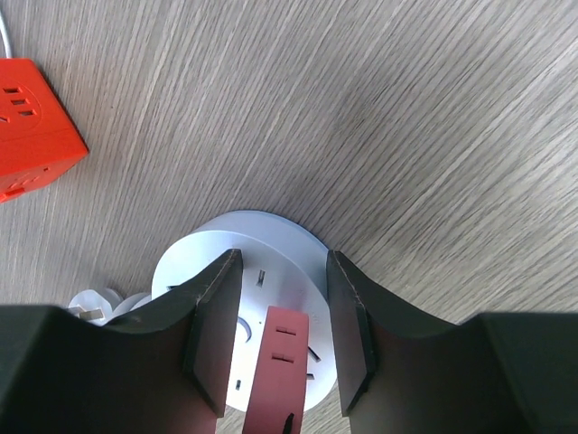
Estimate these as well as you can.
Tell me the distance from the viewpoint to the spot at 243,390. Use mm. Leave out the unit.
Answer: 172
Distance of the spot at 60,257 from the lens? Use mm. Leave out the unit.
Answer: 263
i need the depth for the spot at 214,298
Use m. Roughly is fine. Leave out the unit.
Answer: 0.10
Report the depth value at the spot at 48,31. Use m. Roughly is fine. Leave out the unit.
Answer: 0.19
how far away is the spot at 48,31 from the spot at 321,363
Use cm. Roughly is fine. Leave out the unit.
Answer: 22
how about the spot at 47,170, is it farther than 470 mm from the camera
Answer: Nope
